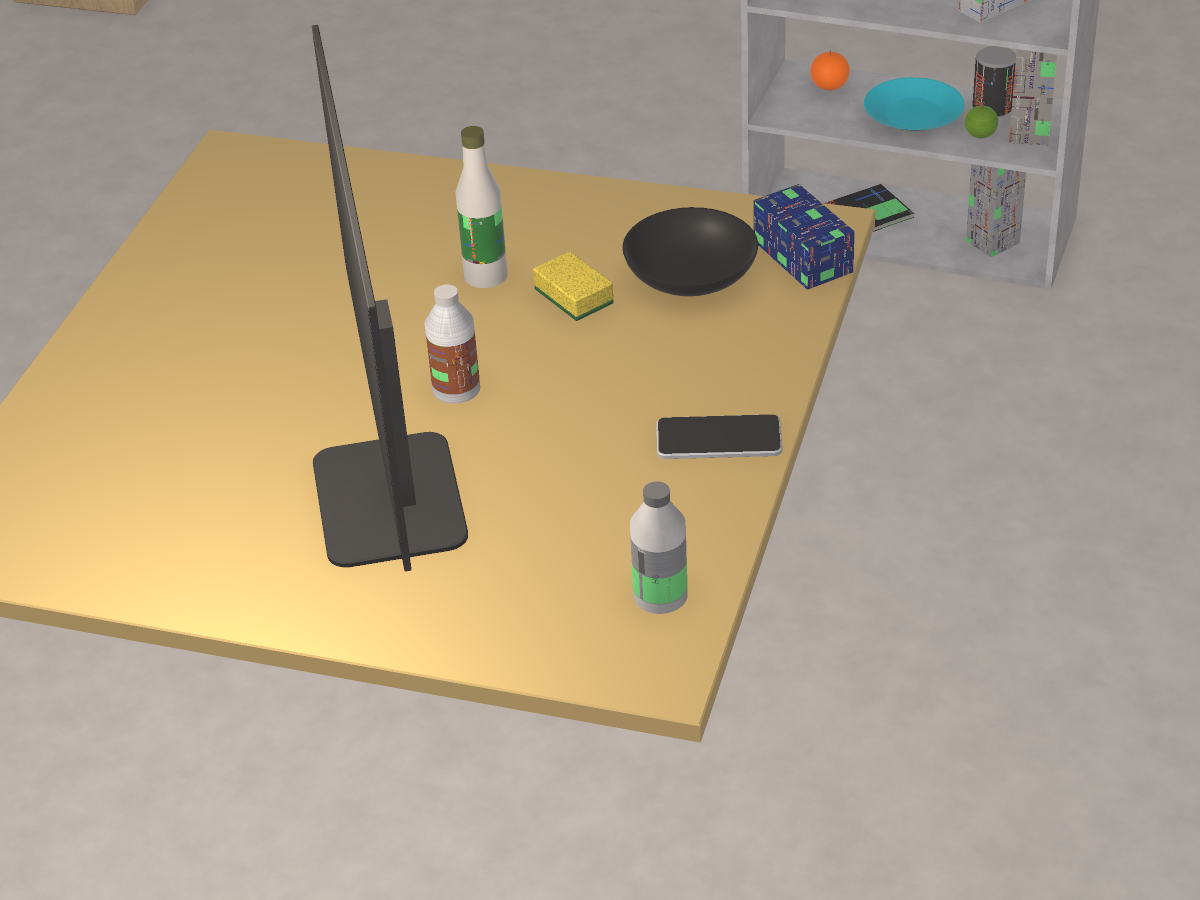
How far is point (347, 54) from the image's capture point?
493.0 cm

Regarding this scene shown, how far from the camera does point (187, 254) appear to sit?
3.217 meters

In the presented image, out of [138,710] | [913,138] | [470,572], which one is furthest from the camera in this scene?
[913,138]

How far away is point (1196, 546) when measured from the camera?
11.901 feet

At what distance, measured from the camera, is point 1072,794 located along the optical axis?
3247 mm

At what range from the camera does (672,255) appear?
3.153 meters

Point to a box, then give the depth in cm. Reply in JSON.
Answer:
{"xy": [803, 236], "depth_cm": 306.2}

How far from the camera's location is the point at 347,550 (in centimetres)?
271.2

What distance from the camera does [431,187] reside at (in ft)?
10.890

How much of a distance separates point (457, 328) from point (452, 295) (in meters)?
0.043

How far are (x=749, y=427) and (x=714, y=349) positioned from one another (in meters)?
0.177

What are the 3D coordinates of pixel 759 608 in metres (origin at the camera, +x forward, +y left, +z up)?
(3.565, -0.249, -0.247)

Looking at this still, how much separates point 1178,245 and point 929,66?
0.780 meters

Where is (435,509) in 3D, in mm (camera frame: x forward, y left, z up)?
(2762, 199, -72)

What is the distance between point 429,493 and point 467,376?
7.80 inches

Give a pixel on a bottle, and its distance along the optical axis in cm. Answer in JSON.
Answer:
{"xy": [480, 215], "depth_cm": 304.6}

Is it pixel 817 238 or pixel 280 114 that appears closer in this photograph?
pixel 817 238

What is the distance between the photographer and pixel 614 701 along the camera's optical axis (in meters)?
2.518

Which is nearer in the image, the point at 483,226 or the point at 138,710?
the point at 483,226
